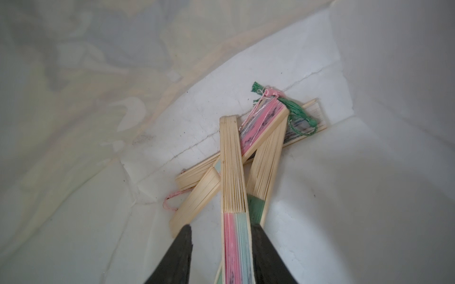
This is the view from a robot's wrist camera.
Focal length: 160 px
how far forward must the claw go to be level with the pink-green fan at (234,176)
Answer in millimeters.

about 92 mm

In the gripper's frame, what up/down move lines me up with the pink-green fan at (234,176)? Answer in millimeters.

down 32 mm

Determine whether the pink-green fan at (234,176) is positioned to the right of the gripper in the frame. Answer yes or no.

yes

